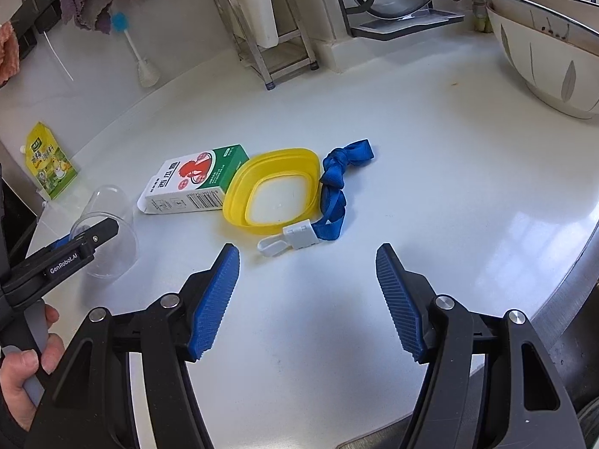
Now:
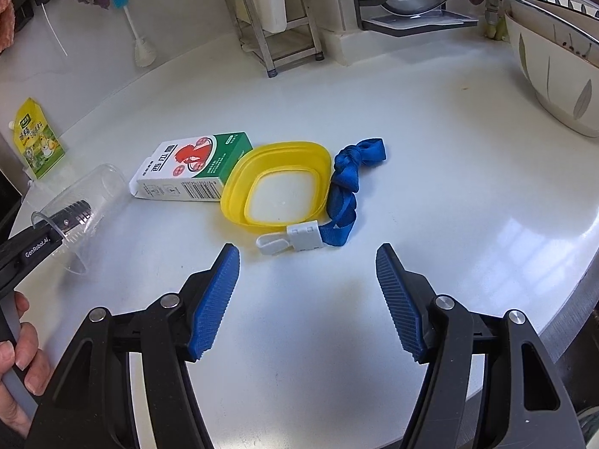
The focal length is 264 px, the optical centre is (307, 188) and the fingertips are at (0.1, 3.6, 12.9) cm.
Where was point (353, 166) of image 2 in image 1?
[338, 166]
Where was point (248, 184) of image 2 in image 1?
[247, 191]
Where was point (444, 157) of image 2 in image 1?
[433, 153]
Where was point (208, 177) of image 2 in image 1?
[210, 187]
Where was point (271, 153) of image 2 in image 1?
[267, 161]
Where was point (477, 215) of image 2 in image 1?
[470, 207]
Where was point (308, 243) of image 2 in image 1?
[304, 241]
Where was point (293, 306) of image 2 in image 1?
[293, 300]
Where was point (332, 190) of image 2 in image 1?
[323, 190]
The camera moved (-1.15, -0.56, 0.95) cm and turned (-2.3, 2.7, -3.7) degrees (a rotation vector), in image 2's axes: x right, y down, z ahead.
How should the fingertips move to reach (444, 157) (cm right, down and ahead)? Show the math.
Match in image 1: (433, 153)
Lens distortion: large, but it has little effect on this depth
With the camera's turn undone = (433, 153) rotated by (2.3, -2.7, 3.7) degrees = (421, 151)
Shift in x = 421 - 444 = -23 px
Pixels from centre = 421 - 307 = 114 px
Depth = (focal length · move right - pixels from centre · move ahead) / shift = (264 · (-1.15) - 114 · 0.95) / (-23) = (-303.6 - 108.3) / (-23) = -411.9 / (-23) = 17.9 cm
Right of the camera ≈ 10.3 cm
Down from the camera ≈ -2.4 cm
From the fingertips = (right, down, depth) - fingertips = (10.3, -2.4, 17.9) - (0.1, 3.6, 12.9) = (10.2, -6.0, 5.0) cm
If I closed now, would that point be between the fingertips? no
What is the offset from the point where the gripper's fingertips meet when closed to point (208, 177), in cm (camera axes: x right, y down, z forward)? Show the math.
Match in image 1: (210, 187)
Lens distortion: small
With the camera's turn undone = (210, 187) rotated by (2.3, -2.7, 3.7) degrees = (196, 169)
Shift in x = 196 - 208 = -12 px
Pixels from centre = 196 - 307 = -111 px
Depth = (focal length · move right - pixels from centre · move ahead) / shift = (264 · (-1.15) - (-111) · 0.95) / (-12) = (-303.6 - (-105.45)) / (-12) = -198.15 / (-12) = 16.5 cm
Right of the camera ≈ -6.5 cm
Down from the camera ≈ -0.8 cm
From the fingertips = (right, down, depth) - fingertips = (-6.5, -0.8, 16.5) - (0.1, 3.6, 12.9) = (-6.6, -4.4, 3.6) cm
If I closed now, would that point be between the fingertips? no
